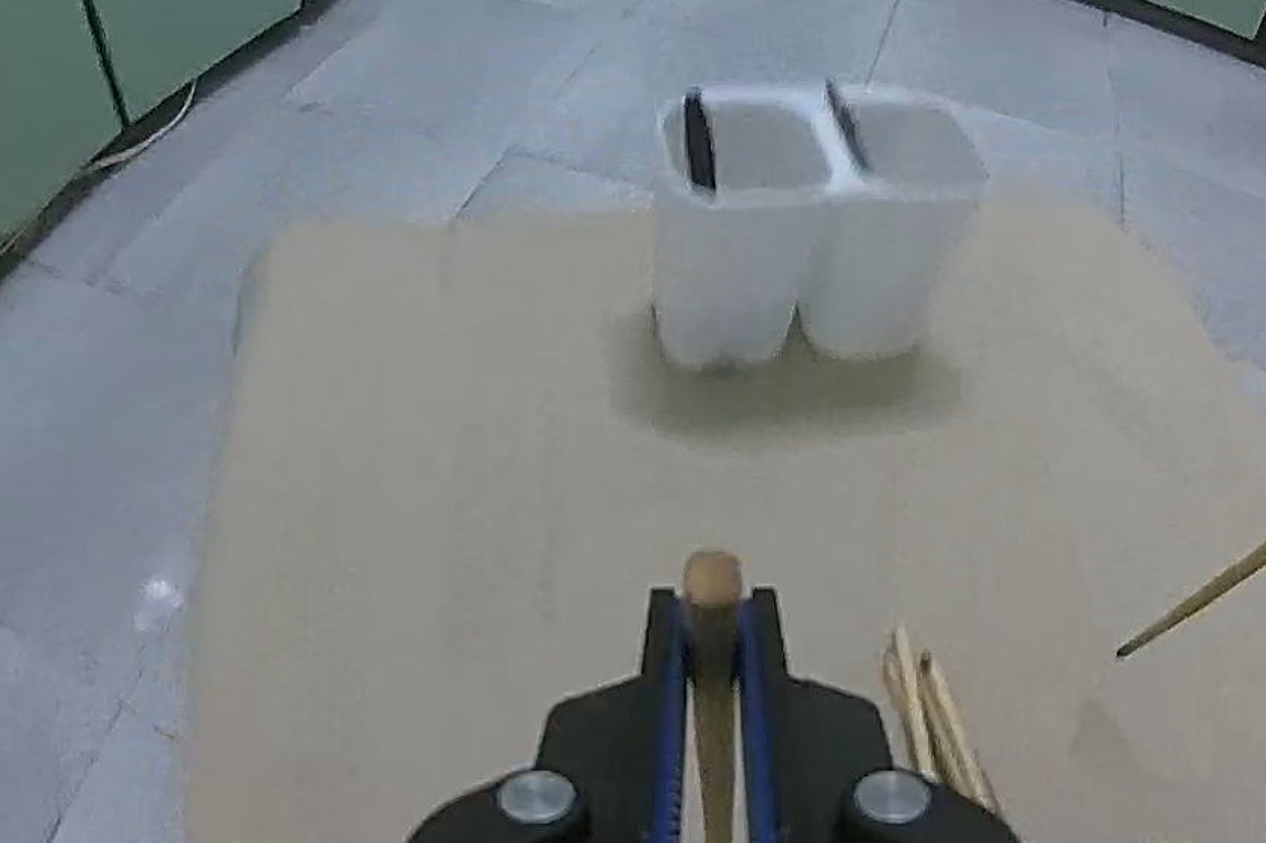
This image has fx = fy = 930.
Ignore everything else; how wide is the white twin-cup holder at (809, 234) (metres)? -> 0.142 m
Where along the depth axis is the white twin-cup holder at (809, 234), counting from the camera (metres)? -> 0.403 m
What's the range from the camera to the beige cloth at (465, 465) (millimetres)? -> 426 mm
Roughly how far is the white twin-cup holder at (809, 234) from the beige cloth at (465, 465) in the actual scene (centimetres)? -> 19.1 cm
